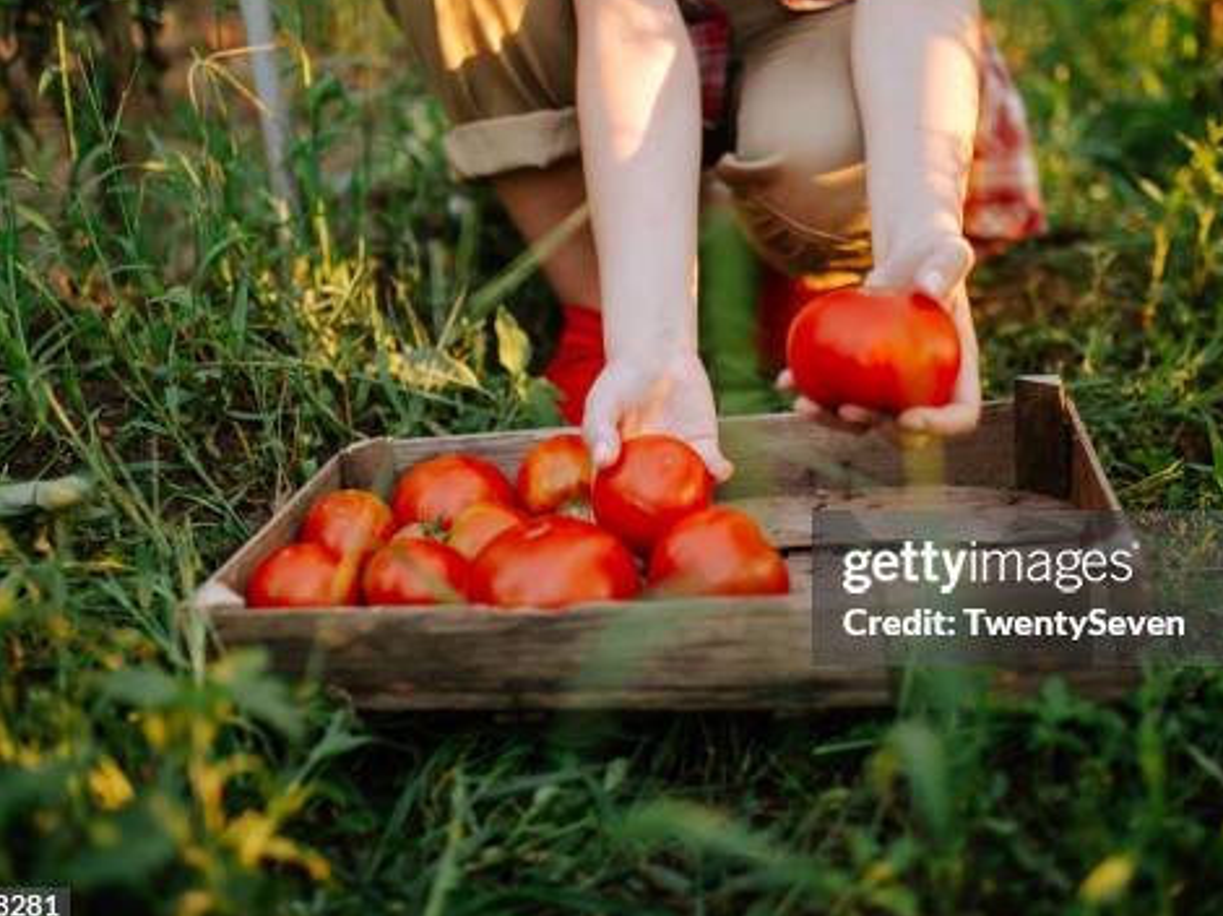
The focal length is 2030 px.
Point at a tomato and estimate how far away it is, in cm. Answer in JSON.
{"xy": [875, 350], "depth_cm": 103.4}
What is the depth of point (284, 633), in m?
0.982
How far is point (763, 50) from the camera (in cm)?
137.8
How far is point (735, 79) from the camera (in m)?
1.392
